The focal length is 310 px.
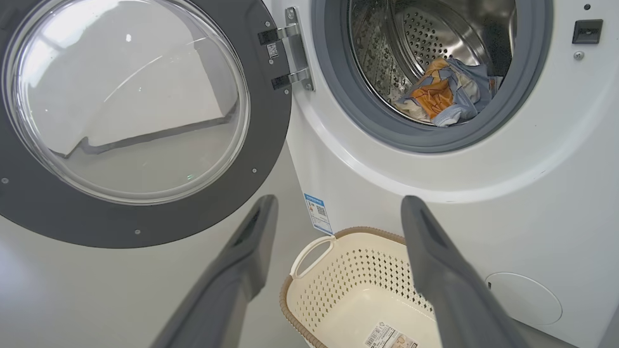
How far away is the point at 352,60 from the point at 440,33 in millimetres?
280

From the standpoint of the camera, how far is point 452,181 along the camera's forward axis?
1.478 ft

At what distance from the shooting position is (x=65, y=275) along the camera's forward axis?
2.864 feet

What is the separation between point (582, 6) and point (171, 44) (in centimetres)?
46.3

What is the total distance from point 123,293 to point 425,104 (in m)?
0.821

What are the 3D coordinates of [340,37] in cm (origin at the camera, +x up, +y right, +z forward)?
(22.6, 5.1, 50.0)

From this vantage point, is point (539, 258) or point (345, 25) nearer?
point (539, 258)

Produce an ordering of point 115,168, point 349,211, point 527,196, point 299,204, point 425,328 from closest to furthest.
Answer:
point 527,196
point 115,168
point 425,328
point 349,211
point 299,204

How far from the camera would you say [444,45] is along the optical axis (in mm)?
661

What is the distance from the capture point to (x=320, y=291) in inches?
22.50

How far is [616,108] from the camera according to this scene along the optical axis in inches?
10.07

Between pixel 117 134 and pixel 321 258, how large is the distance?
0.371m

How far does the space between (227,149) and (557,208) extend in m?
0.459

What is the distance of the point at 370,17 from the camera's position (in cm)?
60.2

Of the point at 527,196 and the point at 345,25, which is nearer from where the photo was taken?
the point at 527,196

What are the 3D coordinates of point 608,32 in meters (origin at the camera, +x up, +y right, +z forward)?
(0.126, 0.266, 0.244)

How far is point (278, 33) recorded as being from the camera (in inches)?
19.35

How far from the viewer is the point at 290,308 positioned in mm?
499

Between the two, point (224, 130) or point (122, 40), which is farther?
point (224, 130)

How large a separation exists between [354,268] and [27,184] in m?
0.517

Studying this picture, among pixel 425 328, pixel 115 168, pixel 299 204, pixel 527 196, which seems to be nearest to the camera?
pixel 527 196

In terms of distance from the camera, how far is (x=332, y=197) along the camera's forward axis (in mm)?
672

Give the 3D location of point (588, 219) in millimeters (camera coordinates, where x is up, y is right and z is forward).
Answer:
(-52, 313, 326)
